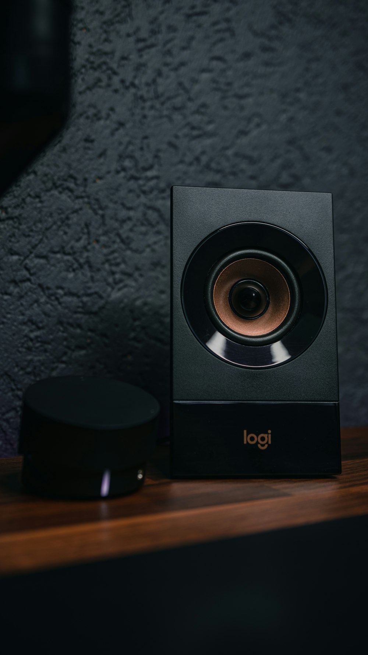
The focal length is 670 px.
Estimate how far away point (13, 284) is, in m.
0.50
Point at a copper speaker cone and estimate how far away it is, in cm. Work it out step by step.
Location: (272, 290)
Opposite edges: (230, 264), (275, 329)
Size in the image = sqrt((275 - 230)**2 + (329 - 264)**2) = 79 px
Actual size ~ 5.1 cm
Depth = focal length * actual size / size in the image = 670 * 5.1 / 79 = 43.3 cm
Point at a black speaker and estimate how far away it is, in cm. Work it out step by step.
Location: (253, 334)
Opposite edges: (249, 191), (257, 473)
Size in the image = sqrt((257 - 249)**2 + (473 - 191)**2) = 282 px
Actual size ~ 17.7 cm
Depth = focal length * actual size / size in the image = 670 * 17.7 / 282 = 42.1 cm
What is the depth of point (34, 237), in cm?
50.6
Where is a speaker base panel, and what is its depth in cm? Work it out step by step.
Location: (255, 439)
Opposite edges: (172, 439), (338, 439)
Size in the image = 338 - 172 = 166 px
Actual size ~ 10.1 cm
Depth = focal length * actual size / size in the image = 670 * 10.1 / 166 = 40.8 cm
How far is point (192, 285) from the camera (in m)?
0.42
